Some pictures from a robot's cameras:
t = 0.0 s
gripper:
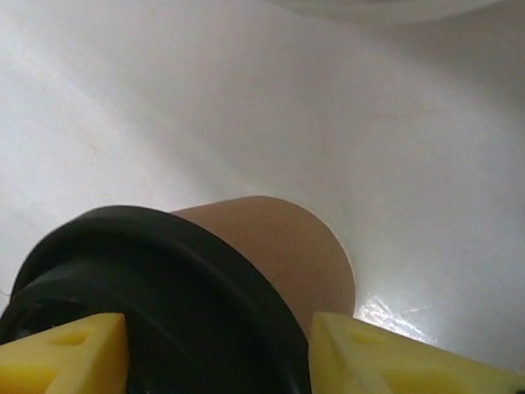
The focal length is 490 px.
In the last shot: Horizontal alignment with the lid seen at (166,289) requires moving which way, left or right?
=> left
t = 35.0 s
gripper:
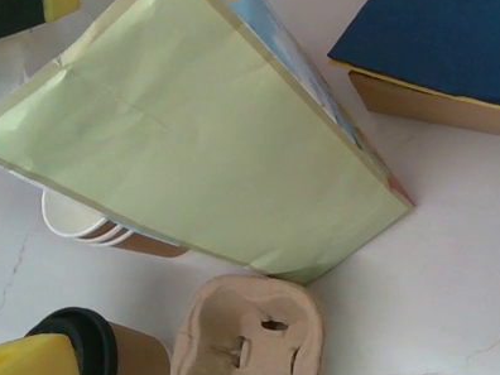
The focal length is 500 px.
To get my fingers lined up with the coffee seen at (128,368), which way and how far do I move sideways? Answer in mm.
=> left: 134 mm
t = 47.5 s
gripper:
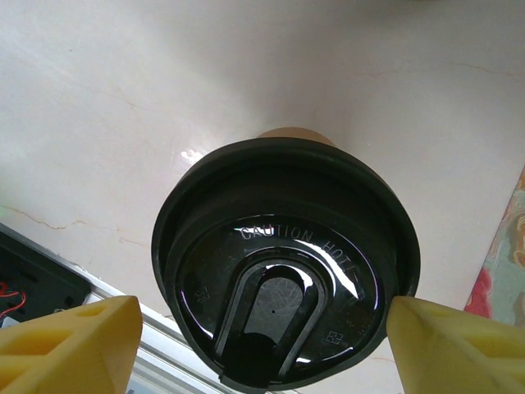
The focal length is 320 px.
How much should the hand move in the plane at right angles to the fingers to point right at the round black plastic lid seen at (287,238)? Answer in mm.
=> right: 6 mm, up: 23 mm
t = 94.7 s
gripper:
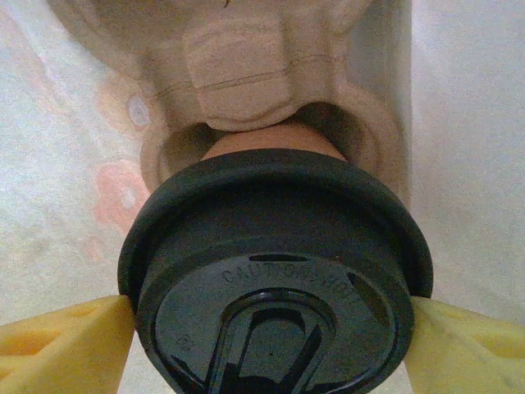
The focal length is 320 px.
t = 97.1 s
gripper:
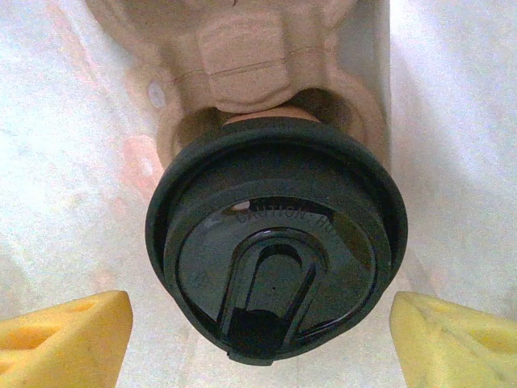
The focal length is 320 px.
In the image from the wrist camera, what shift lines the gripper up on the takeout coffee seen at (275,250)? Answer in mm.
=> right: 4 mm, up: 18 mm
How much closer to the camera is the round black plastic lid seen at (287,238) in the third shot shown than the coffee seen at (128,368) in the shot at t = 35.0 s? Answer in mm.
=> 259 mm
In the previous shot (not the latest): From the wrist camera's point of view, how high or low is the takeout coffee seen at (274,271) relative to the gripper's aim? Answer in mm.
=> up: 26 mm
